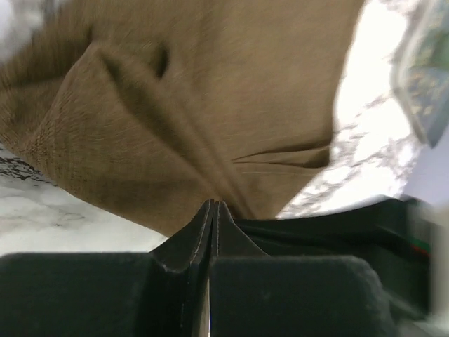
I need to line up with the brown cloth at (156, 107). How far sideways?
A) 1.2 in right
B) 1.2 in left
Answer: B)
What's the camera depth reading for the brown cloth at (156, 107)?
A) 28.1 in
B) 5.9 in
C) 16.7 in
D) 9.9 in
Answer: B)
